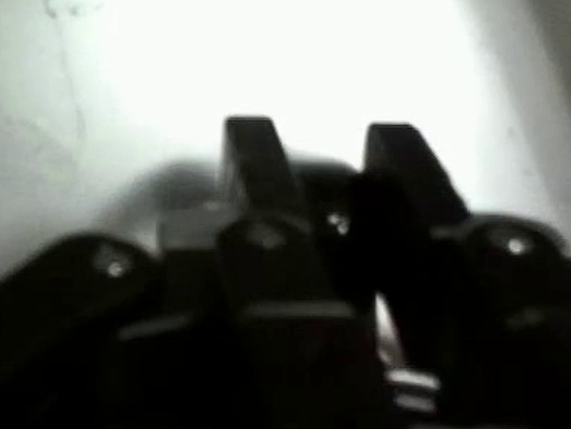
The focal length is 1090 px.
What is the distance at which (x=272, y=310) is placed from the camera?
109 millimetres

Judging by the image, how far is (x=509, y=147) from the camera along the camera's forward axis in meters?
0.28

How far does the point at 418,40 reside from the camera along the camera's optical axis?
10.48 inches

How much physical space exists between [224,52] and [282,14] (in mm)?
17

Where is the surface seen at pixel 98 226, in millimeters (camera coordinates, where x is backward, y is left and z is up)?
(-247, 43, -3)

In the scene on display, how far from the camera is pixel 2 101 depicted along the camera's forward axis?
0.24 metres

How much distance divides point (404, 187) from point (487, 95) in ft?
0.41

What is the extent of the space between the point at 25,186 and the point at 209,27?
5.6cm

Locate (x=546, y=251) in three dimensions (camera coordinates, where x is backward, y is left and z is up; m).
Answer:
(-0.134, -0.029, -0.004)

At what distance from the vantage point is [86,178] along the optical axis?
0.24 meters

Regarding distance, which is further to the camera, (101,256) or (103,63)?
(103,63)

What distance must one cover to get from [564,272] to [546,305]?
14 millimetres

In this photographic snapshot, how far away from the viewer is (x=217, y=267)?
125mm

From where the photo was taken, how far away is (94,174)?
0.805 feet

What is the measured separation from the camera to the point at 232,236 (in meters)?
0.13

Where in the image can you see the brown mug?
[328, 165]
